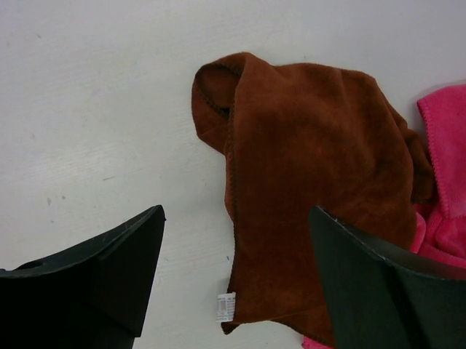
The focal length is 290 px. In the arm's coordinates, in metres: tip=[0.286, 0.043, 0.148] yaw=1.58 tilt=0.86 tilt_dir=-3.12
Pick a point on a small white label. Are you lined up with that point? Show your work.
Small white label: pixel (226, 301)
Spot straight below the gripper: (238, 198)
Gap right in the picture ≈ -0.012 m
Gap up in the picture ≈ -0.098 m
Picture right, in the arm's axes = (cos(yaw), sin(yaw)) = (cos(1.58), sin(1.58)) = (-0.009, 1.000)
Picture up, in the arm's axes = (-sin(yaw), cos(yaw)) = (-1.000, -0.009)
Move = gap right · picture right + gap up · picture up = -0.012 · (-0.009, 1.000) + (-0.098) · (-1.000, -0.009) = (0.098, -0.011) m
New position = tip + move = (0.286, 0.043) + (0.098, -0.011) = (0.384, 0.032) m
Distance to move = √(0.098² + (-0.011)²) = 0.099 m
Lined up (within 0.02 m)? 0.099 ≥ 0.02, so no
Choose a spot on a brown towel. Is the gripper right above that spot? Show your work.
Brown towel: pixel (309, 134)
Spot straight below the gripper: (238, 198)
Gap right in the picture ≈ 0.057 m
Gap up in the picture ≈ 0.052 m
Picture right, in the arm's axes = (cos(yaw), sin(yaw)) = (cos(1.58), sin(1.58)) = (-0.009, 1.000)
Picture up, in the arm's axes = (-sin(yaw), cos(yaw)) = (-1.000, -0.009)
Move = gap right · picture right + gap up · picture up = 0.057 · (-0.009, 1.000) + 0.052 · (-1.000, -0.009) = (-0.053, 0.057) m
New position = tip + move = (0.286, 0.043) + (-0.053, 0.057) = (0.233, 0.100) m
Distance to move = √((-0.053)² + 0.057²) = 0.078 m
Lined up (within 0.02 m)? 0.078 ≥ 0.02, so no
